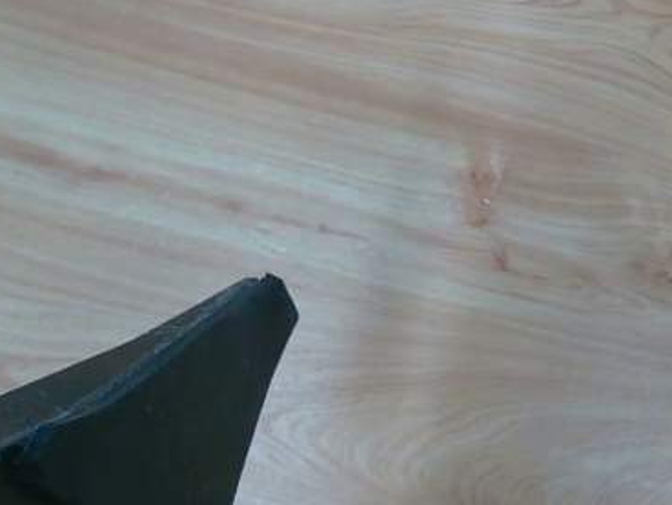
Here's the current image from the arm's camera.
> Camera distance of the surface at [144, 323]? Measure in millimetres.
340 millimeters
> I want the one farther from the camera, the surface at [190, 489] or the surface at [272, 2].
The surface at [272, 2]
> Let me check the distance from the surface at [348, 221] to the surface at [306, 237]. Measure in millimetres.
18 millimeters
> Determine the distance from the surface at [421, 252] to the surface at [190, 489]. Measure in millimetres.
226 millimeters
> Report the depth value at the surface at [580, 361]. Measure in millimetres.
325 millimeters
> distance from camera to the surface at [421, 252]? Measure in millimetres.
334 millimeters
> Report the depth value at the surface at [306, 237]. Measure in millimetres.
338 millimeters
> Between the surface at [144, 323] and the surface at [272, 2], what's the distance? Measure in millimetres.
144 millimeters
